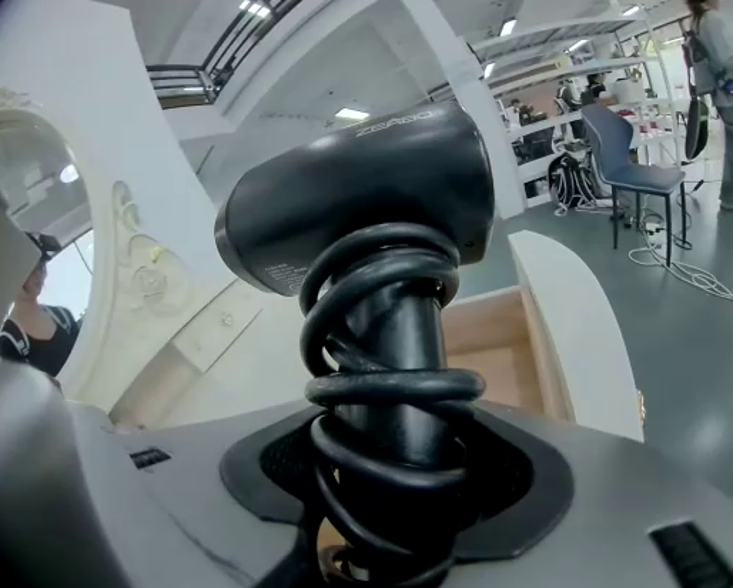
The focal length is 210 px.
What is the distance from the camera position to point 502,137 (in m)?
1.30

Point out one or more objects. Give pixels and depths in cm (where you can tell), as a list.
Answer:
- drawer floor (504, 348): 21.7 cm
- black cord (390, 391)
- barrel (362, 206): 7.9 cm

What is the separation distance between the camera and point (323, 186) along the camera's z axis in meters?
0.08

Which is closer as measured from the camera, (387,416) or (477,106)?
(387,416)

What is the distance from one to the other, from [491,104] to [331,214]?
2.08 m

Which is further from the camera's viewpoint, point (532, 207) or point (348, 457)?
point (532, 207)

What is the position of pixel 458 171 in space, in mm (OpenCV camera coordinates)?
(31, -43, 64)

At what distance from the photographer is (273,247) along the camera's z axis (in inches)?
3.82

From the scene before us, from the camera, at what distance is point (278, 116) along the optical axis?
2415mm

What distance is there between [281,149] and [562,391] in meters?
4.39

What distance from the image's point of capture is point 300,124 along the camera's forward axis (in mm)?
2981

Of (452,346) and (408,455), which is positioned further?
(452,346)

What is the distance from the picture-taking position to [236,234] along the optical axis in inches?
3.81

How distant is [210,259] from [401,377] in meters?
0.56

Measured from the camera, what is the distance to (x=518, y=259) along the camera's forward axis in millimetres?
185

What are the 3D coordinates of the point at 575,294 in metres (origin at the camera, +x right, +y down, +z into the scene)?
(0.148, 0.002, 0.112)

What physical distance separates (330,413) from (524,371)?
0.672ft

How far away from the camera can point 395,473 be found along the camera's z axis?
0.195ft
